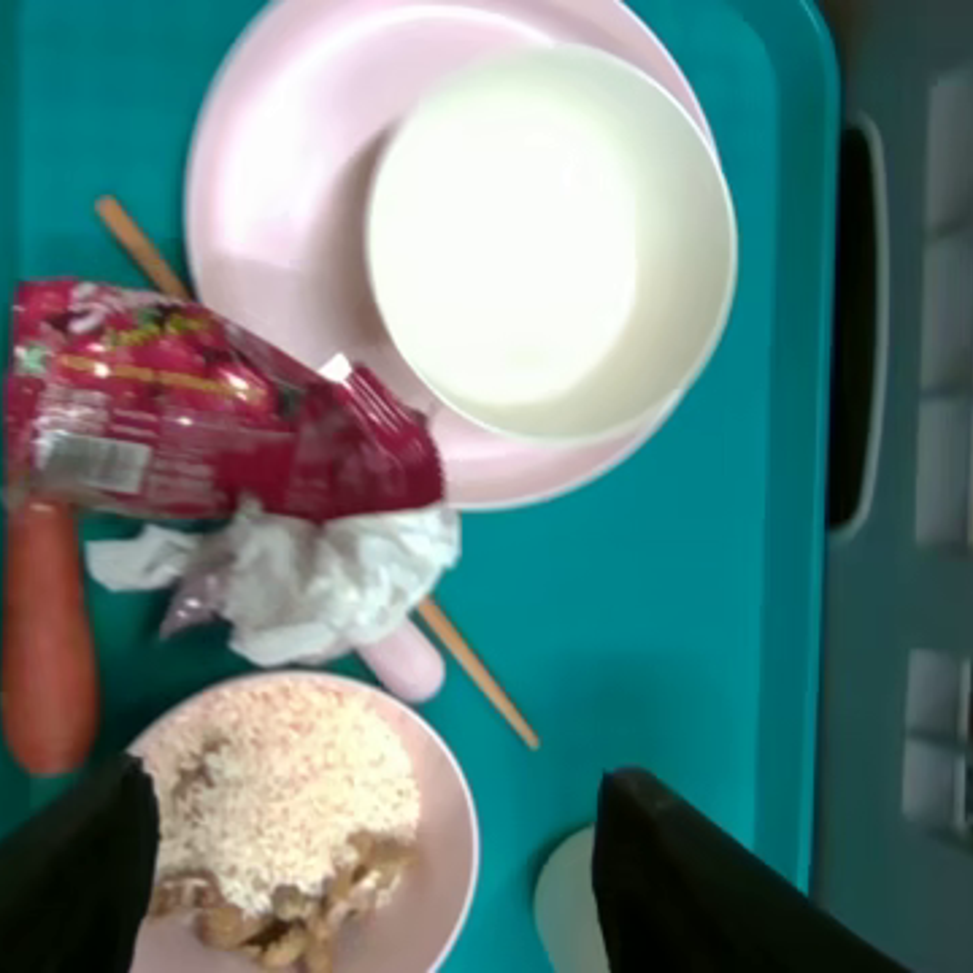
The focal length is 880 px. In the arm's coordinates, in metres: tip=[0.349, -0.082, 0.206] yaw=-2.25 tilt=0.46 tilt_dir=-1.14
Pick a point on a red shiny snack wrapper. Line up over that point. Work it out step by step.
Red shiny snack wrapper: at (168, 420)
Spot straight below the gripper: (253, 581)
Error right in the picture ≈ -0.023 m
Error up in the picture ≈ 0.047 m
Picture right, in the arm's axes = (cos(yaw), sin(yaw)) = (cos(-2.25), sin(-2.25)) = (-0.628, -0.778)
Picture up, in the arm's axes = (-sin(yaw), cos(yaw)) = (0.778, -0.628)
Move = error right * picture right + error up * picture up = -0.023 * (-0.628, -0.778) + 0.047 * (0.778, -0.628) = (0.051, -0.012) m
New position = tip + move = (0.349, -0.082) + (0.051, -0.012) = (0.400, -0.094) m
Distance to move = sqrt(0.051^2 + (-0.012)^2) = 0.052 m
Lined up already (within 0.02 m)? 0.052 >= 0.02, so no
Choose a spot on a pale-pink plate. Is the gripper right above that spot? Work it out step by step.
Pale-pink plate: at (336, 63)
Spot straight below the gripper: (253, 581)
Error right in the picture ≈ 0.029 m
Error up in the picture ≈ 0.163 m
Picture right, in the arm's axes = (cos(yaw), sin(yaw)) = (cos(-2.25), sin(-2.25)) = (-0.628, -0.778)
Picture up, in the arm's axes = (-sin(yaw), cos(yaw)) = (0.778, -0.628)
Move = error right * picture right + error up * picture up = 0.029 * (-0.628, -0.778) + 0.163 * (0.778, -0.628) = (0.109, -0.125) m
New position = tip + move = (0.349, -0.082) + (0.109, -0.125) = (0.458, -0.207) m
Distance to move = sqrt(0.109^2 + (-0.125)^2) = 0.166 m
Lined up (within 0.02 m)? 0.166 >= 0.02, so no
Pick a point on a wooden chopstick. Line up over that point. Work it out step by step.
Wooden chopstick: at (109, 206)
Spot straight below the gripper: (253, 581)
Error right in the picture ≈ -0.043 m
Error up in the picture ≈ 0.115 m
Picture right, in the arm's axes = (cos(yaw), sin(yaw)) = (cos(-2.25), sin(-2.25)) = (-0.628, -0.778)
Picture up, in the arm's axes = (-sin(yaw), cos(yaw)) = (0.778, -0.628)
Move = error right * picture right + error up * picture up = -0.043 * (-0.628, -0.778) + 0.115 * (0.778, -0.628) = (0.116, -0.039) m
New position = tip + move = (0.349, -0.082) + (0.116, -0.039) = (0.465, -0.121) m
Distance to move = sqrt(0.116^2 + (-0.039)^2) = 0.122 m
Lined up already (within 0.02 m)? 0.122 >= 0.02, so no
